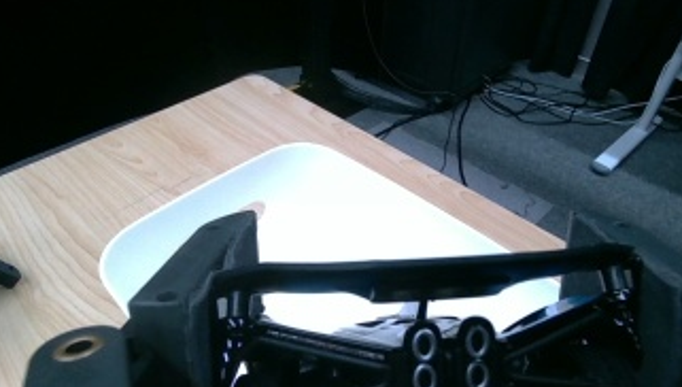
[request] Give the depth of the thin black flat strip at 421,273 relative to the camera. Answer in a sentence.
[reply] That's 0.074 m.
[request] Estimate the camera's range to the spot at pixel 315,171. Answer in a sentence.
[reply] Its depth is about 0.373 m.
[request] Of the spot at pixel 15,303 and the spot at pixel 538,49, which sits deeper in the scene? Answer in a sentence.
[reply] The spot at pixel 538,49 is further.
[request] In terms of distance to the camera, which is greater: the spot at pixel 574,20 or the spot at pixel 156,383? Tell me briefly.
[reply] the spot at pixel 574,20
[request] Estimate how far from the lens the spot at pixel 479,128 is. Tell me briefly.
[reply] About 1.736 m.
